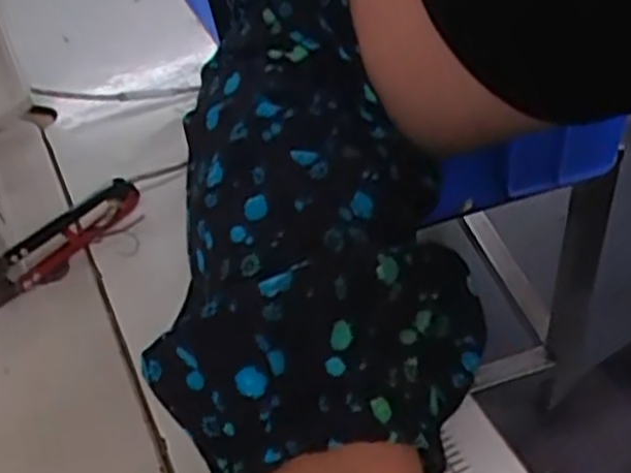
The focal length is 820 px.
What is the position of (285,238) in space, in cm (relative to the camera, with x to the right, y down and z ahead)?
(-1.0, 0.1, 28.5)

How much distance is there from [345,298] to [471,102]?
0.112 meters

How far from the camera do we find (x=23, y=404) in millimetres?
325

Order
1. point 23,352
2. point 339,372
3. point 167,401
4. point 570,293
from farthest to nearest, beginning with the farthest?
point 570,293
point 23,352
point 167,401
point 339,372

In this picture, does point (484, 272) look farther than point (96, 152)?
Yes

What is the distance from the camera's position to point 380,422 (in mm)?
239

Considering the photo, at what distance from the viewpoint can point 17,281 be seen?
357 mm

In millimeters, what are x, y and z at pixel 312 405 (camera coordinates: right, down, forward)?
(-1, 50, 241)

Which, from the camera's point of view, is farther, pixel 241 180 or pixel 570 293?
pixel 570 293

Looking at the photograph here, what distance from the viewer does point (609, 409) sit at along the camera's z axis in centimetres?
49.2

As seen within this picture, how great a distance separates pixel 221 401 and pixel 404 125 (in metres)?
0.131

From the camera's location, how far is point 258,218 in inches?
11.43

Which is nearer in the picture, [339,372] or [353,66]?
[339,372]

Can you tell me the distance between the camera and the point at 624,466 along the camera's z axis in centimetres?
44.8

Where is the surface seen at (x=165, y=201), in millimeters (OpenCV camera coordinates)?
(-73, -17, 398)

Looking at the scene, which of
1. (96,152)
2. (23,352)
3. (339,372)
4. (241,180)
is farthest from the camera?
(96,152)

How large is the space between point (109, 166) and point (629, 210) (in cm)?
81.9

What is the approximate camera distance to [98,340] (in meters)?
0.344

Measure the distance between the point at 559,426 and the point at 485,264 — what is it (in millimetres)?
509

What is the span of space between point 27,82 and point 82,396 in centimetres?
29.9

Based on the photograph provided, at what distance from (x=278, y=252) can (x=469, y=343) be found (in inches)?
2.98

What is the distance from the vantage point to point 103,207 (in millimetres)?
377

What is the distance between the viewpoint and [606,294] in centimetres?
112.2
